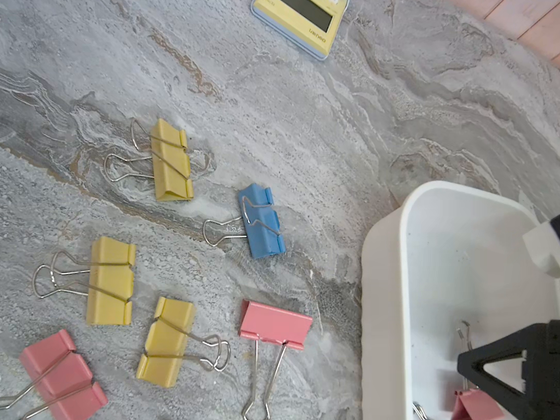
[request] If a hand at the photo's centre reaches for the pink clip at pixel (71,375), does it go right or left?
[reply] left
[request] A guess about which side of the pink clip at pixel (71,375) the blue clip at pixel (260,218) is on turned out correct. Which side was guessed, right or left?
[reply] right
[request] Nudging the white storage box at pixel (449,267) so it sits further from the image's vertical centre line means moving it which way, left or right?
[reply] right
